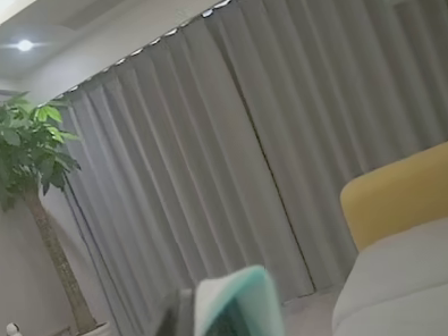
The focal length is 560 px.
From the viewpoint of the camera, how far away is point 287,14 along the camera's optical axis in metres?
3.95

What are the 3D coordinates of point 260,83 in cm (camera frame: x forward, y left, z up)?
(400.7, -24.3, 56.7)

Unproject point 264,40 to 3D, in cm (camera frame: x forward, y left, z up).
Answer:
(399.8, -26.9, 84.8)

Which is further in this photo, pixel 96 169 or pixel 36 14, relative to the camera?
pixel 96 169

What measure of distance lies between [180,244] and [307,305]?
1127 mm

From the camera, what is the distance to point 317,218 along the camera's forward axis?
12.913 ft

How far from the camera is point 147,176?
4.27 m

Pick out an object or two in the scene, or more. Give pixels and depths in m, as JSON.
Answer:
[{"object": "potted plant", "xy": [11, 147], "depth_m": 3.566}]

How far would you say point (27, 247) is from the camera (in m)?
3.83

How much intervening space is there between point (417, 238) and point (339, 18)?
1863 mm

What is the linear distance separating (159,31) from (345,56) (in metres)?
1.32

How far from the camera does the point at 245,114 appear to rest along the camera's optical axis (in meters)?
4.04

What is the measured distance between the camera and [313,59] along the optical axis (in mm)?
3910

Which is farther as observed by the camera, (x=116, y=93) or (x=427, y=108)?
(x=116, y=93)

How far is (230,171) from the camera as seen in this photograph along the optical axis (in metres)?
4.08

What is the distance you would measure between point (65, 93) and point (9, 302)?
1.72m

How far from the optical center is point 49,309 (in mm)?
3758
